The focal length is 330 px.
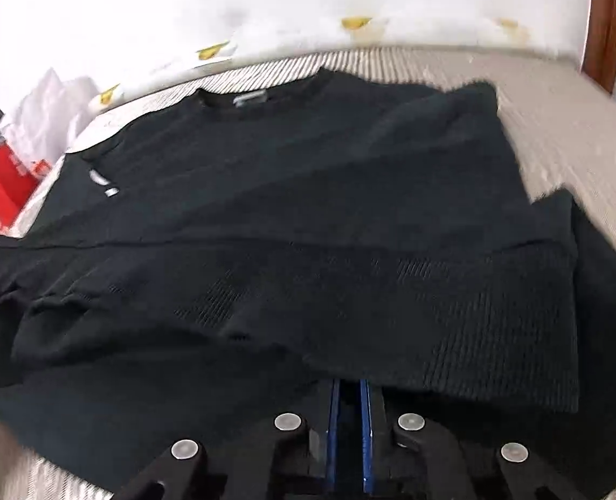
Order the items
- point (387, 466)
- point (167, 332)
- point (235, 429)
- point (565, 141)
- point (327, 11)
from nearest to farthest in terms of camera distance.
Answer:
point (387, 466) → point (235, 429) → point (167, 332) → point (565, 141) → point (327, 11)

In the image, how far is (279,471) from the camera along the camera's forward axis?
0.062 meters

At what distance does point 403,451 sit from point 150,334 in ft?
0.460

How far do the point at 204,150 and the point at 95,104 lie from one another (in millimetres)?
475

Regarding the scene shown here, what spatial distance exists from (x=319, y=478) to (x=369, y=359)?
0.056m

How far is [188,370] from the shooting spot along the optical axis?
5.89 inches

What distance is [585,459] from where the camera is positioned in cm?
8.1

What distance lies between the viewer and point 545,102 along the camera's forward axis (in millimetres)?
284

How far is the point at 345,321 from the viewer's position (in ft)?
0.424

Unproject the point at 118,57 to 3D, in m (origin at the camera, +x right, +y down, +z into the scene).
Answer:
(-0.394, -0.390, 0.519)

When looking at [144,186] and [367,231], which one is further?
[144,186]

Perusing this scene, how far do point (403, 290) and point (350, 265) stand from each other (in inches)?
1.17

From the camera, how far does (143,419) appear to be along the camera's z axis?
5.31 inches

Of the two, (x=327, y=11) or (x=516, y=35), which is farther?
(x=327, y=11)

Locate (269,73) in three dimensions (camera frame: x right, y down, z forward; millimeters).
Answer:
(-61, -250, 431)

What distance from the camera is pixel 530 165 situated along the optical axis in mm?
227

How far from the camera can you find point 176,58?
0.506 meters

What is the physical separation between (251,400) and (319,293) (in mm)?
56

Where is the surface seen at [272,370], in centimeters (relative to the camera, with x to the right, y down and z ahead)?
(-1.7, 5.3, 14.2)

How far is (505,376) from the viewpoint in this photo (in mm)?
97

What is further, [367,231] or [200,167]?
[200,167]

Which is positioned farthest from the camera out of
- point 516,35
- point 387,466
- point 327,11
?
point 327,11

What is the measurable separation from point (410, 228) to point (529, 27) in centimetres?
48.9
